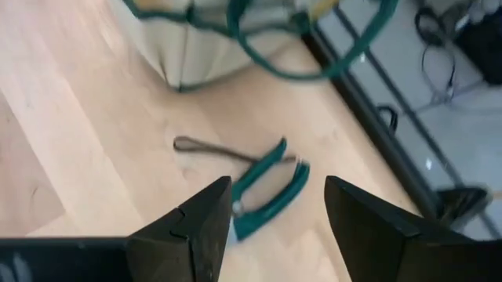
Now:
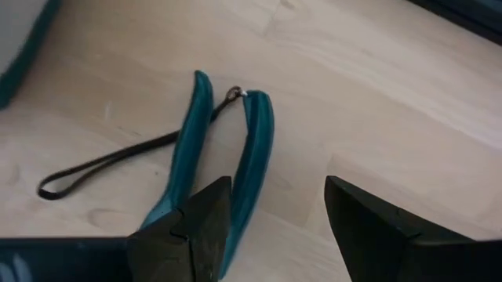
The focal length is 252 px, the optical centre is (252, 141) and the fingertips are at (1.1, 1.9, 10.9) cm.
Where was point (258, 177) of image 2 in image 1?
[282, 205]
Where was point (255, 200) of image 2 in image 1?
[271, 217]
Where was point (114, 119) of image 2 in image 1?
[228, 132]
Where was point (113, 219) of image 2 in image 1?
[196, 178]
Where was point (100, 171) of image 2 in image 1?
[204, 151]
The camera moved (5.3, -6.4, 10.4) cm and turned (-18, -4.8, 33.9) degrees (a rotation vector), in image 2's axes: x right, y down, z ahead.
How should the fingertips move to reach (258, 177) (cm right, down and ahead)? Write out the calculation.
In image 1: (282, 205)
Lens distortion: small
With the camera's turn undone = (282, 205) rotated by (18, 4.8, -33.9) degrees = (310, 96)
Disparity in y = 96 - 177 = -81 px
Pixels from centre = 96 - 141 = -45 px
Depth = (focal length * move down - pixels from centre * move ahead) / disparity = (252 * (-6.4) - (-45) * 10.4) / (-81) = (-1612.8 - (-468)) / (-81) = -1144.8 / (-81) = 14.1 cm
Right of the camera = (x - centre x) * depth / focal length = (258 - 252) * 14.1 / 252 = 0.3 cm
Down from the camera = (y - centre y) * depth / focal length = (177 - 141) * 14.1 / 252 = 2.0 cm
From the fingertips = (right, down, depth) - fingertips = (0.3, 2.0, 14.1) - (1.1, 1.9, 10.9) = (-0.8, 0.1, 3.2) cm
Is that point where the fingertips would close? no
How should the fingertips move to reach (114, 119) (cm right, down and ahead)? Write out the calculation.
In image 1: (228, 132)
Lens distortion: small
With the camera's turn undone = (228, 132) rotated by (18, 4.8, -33.9) degrees = (223, 64)
Disparity in x = 223 - 114 = 109 px
Pixels from centre = 223 - 252 = -29 px
Depth = (focal length * move right - pixels from centre * move ahead) / disparity = (252 * 5.3 - (-29) * 10.4) / 109 = (1335.6 - (-301.6)) / 109 = 1637.2 / 109 = 15.0 cm
Right of the camera = (x - centre x) * depth / focal length = (114 - 252) * 15.0 / 252 = -8.2 cm
Down from the camera = (y - centre y) * depth / focal length = (119 - 141) * 15.0 / 252 = -1.3 cm
From the fingertips = (right, down, depth) - fingertips = (-8.2, -1.3, 15.0) - (1.1, 1.9, 10.9) = (-9.3, -3.2, 4.1) cm
Is that point where the fingertips would close? no
